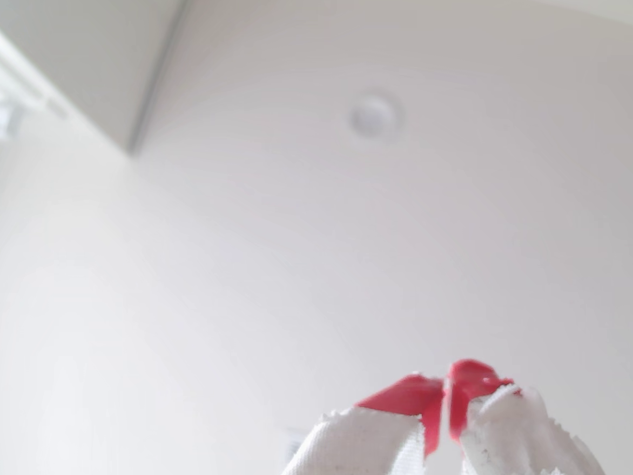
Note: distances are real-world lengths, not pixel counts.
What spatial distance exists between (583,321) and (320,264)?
0.402 m

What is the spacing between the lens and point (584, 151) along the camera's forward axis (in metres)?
0.925

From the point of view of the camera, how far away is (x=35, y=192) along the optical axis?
1091mm

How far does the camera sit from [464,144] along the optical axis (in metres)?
0.957

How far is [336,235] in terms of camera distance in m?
0.990

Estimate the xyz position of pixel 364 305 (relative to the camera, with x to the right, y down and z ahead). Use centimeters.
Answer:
(7.0, 10.0, 98.2)

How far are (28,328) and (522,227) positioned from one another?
86.4cm

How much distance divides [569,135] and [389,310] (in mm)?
376

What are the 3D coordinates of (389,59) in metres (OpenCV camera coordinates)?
(0.107, -0.270, 0.978)

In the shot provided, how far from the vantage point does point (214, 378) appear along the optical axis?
40.34 inches

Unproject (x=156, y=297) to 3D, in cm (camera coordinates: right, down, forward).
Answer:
(-26.0, 9.5, 104.3)

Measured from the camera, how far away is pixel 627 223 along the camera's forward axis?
0.912 metres

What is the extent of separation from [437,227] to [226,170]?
0.333m

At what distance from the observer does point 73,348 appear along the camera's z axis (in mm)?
1074

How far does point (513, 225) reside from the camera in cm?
94.3

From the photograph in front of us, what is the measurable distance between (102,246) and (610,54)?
2.872 ft

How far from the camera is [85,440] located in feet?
3.515

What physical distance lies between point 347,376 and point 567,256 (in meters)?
0.374
